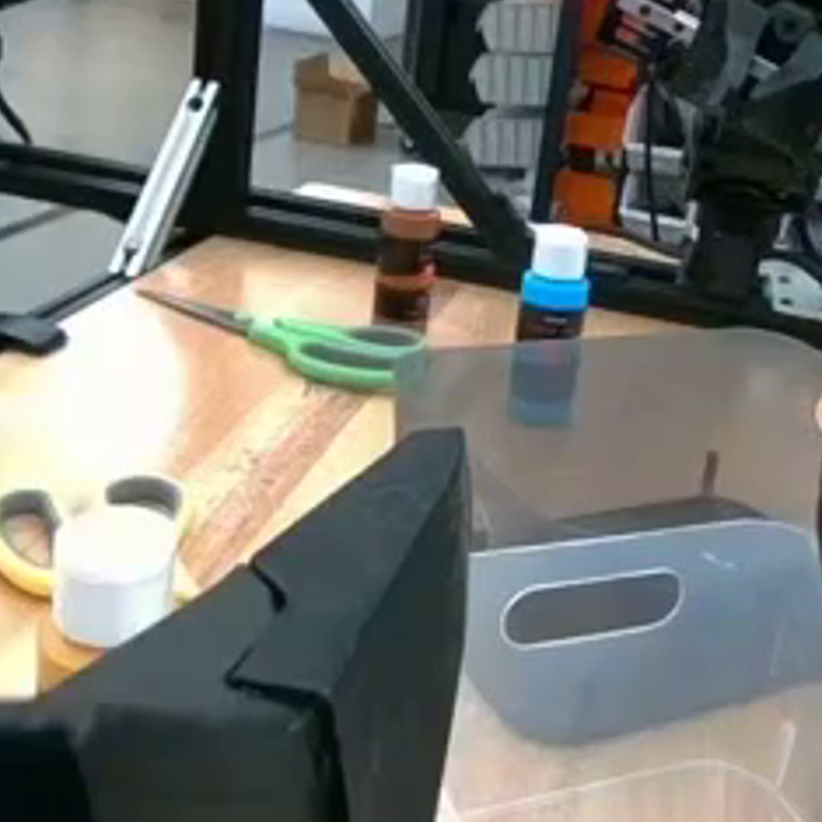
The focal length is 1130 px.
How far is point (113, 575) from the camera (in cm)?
25.0
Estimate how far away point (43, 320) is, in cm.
61.1
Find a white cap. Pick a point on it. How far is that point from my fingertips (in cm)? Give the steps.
Where the fingertips would meet: pixel (633, 467), depth ≈ 10.9 cm
White cap: pixel (117, 536), depth ≈ 25.8 cm
Ahead = object depth − fingertip depth = 25.8 − 10.9 = 14.9 cm
Right of the fingertips ≈ -10.4 cm
Down from the fingertips ≈ 4.2 cm
Straight-line distance = √(ahead² + right² + down²) = √(14.9² + (-10.4)² + 4.2²) = 18.6 cm
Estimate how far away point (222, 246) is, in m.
0.78
